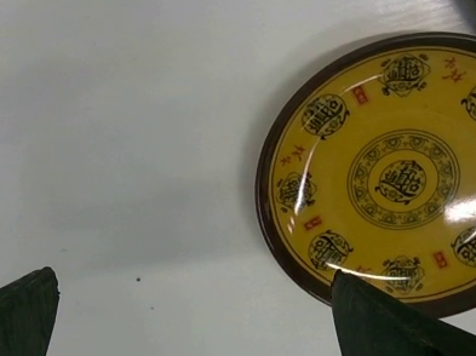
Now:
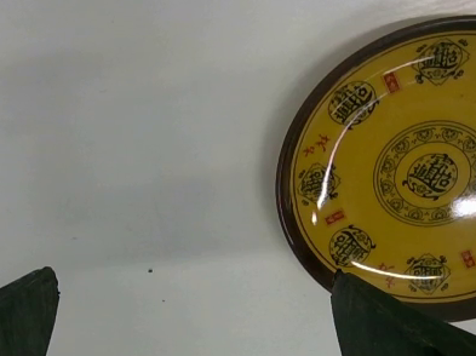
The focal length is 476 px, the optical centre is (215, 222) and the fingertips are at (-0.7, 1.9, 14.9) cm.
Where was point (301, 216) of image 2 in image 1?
[280, 223]
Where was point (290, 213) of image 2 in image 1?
[269, 220]
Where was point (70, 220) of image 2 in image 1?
[61, 230]
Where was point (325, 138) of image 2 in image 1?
[300, 148]
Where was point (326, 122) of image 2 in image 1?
[300, 133]
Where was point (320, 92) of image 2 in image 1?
[293, 105]
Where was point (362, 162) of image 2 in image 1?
[336, 170]
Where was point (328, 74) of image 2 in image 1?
[300, 88]
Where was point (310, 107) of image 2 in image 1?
[285, 119]
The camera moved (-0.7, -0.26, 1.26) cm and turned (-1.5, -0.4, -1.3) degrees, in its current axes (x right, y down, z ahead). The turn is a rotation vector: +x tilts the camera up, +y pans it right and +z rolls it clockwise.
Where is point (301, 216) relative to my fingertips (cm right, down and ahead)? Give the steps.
In image 1: (280, 223)
Lens distortion: small
With the camera's turn undone = (280, 223) rotated by (1.5, 0.4, 1.3) degrees = (284, 212)
Shift in x = 284 - 301 = -17 px
Pixels from centre = 284 - 215 = 69 px
Depth = (focal length × move right - pixels from centre × move ahead) / shift = (476 × (-0.7) - 69 × 1.26) / (-17) = (-333.2 - 86.94) / (-17) = -420.14 / (-17) = 24.7 cm
Right of the camera = (x - centre x) × depth / focal length = (301 - 215) × 24.7 / 476 = 4.5 cm
Down from the camera = (y - centre y) × depth / focal length = (216 - 222) × 24.7 / 476 = -0.3 cm
Offset = (right, down, depth) - fingertips = (4.5, -0.3, 24.7) - (-0.7, 1.9, 14.9) = (5.2, -2.2, 9.8) cm
Is that point where the fingertips would close? no
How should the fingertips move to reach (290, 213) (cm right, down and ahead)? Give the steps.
In image 1: (269, 220)
Lens distortion: small
With the camera's turn undone = (269, 220) rotated by (1.5, 0.4, 1.3) degrees = (273, 209)
Shift in x = 273 - 290 = -17 px
Pixels from centre = 273 - 215 = 58 px
Depth = (focal length × move right - pixels from centre × move ahead) / shift = (476 × (-0.7) - 58 × 1.26) / (-17) = (-333.2 - 73.08) / (-17) = -406.28 / (-17) = 23.9 cm
Right of the camera = (x - centre x) × depth / focal length = (290 - 215) × 23.9 / 476 = 3.8 cm
Down from the camera = (y - centre y) × depth / focal length = (213 - 222) × 23.9 / 476 = -0.5 cm
Offset = (right, down, depth) - fingertips = (3.8, -0.5, 23.9) - (-0.7, 1.9, 14.9) = (4.5, -2.4, 9.0) cm
Is that point where the fingertips would close? no
